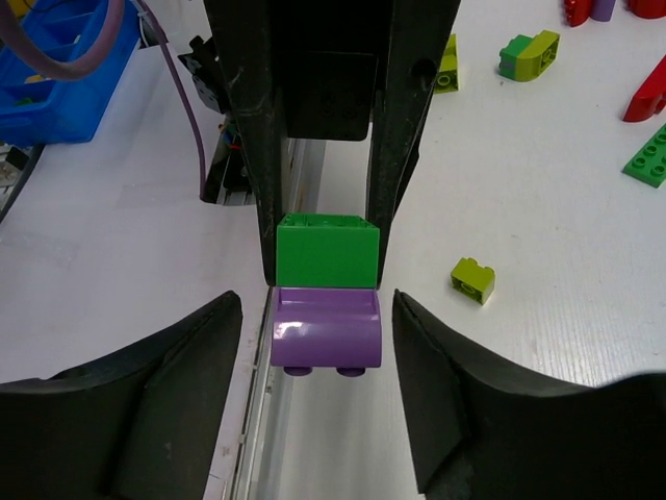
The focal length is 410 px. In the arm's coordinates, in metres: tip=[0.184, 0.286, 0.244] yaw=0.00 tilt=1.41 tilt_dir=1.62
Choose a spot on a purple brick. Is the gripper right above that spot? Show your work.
Purple brick: pixel (325, 327)
Spot straight below the gripper: (316, 301)
Offset right in the picture ≈ 0.012 m
Offset up in the picture ≈ -0.020 m
Picture right, in the arm's axes = (cos(yaw), sin(yaw)) = (cos(0.00), sin(0.00)) = (1.000, 0.000)
Picture up, in the arm's axes = (-sin(yaw), cos(yaw)) = (0.000, 1.000)
Move = offset right × picture right + offset up × picture up = 0.012 × (1.000, 0.000) + (-0.020) × (0.000, 1.000) = (0.012, -0.020) m
New position = tip + move = (0.184, 0.286) + (0.012, -0.020) = (0.196, 0.266) m
Length of the move = √(0.012² + (-0.020)²) = 0.023 m
Lined up (within 0.02 m)? 0.023 ≥ 0.02, so no
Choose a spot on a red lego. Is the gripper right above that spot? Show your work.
Red lego: pixel (648, 101)
Spot straight below the gripper: (316, 301)
Offset right in the picture ≈ 0.253 m
Offset up in the picture ≈ 0.250 m
Picture right, in the arm's axes = (cos(yaw), sin(yaw)) = (cos(0.00), sin(0.00)) = (1.000, 0.000)
Picture up, in the arm's axes = (-sin(yaw), cos(yaw)) = (0.000, 1.000)
Move = offset right × picture right + offset up × picture up = 0.253 × (1.000, 0.000) + 0.250 × (0.000, 1.000) = (0.253, 0.250) m
New position = tip + move = (0.184, 0.286) + (0.253, 0.250) = (0.437, 0.536) m
Length of the move = √(0.253² + 0.250²) = 0.356 m
Lined up (within 0.02 m)? 0.356 ≥ 0.02, so no
